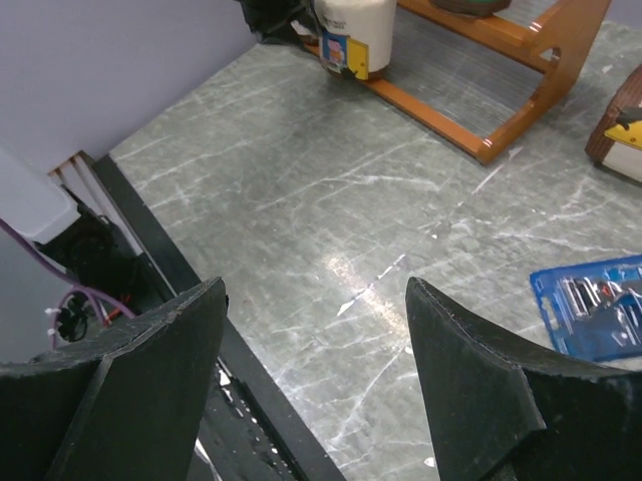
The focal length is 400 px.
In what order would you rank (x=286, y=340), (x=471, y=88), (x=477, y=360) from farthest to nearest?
(x=471, y=88)
(x=286, y=340)
(x=477, y=360)

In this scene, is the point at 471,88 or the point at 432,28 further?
the point at 432,28

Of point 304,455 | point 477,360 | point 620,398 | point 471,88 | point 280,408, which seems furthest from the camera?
point 471,88

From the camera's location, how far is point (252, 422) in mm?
426

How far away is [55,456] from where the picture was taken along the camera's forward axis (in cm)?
6.2

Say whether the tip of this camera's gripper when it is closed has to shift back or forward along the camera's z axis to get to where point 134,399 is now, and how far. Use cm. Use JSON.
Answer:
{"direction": "back", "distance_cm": 6.8}

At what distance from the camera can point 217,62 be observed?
2.439 feet

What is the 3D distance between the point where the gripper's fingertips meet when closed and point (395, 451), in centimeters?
31.2

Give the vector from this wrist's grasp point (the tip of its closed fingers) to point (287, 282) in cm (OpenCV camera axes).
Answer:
(-4.6, 3.6, 34.7)

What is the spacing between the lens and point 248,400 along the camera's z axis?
17.32 inches

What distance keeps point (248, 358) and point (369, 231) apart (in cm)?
21.3

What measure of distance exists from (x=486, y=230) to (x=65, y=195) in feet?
1.554

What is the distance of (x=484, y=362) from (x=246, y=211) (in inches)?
20.18

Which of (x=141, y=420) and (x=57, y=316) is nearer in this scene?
(x=141, y=420)

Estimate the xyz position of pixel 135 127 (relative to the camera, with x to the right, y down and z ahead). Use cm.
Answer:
(-35.7, -20.6, 72.7)

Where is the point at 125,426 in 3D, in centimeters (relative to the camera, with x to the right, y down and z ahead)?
(-4.0, 3.7, 7.7)

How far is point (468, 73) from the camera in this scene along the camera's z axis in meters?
0.594

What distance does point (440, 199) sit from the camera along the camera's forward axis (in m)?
0.505

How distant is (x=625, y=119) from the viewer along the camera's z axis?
403mm

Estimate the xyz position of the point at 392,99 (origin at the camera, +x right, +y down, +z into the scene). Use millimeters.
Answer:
(94, -202, 572)

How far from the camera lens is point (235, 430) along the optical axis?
425 mm

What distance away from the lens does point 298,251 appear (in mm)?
514

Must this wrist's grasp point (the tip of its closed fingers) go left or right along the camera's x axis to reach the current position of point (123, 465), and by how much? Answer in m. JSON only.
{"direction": "left", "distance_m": 0.036}

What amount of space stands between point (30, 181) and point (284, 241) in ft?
0.915

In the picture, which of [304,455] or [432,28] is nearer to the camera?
[304,455]

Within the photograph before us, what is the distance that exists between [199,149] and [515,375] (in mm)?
648

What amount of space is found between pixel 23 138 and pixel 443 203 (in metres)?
0.655
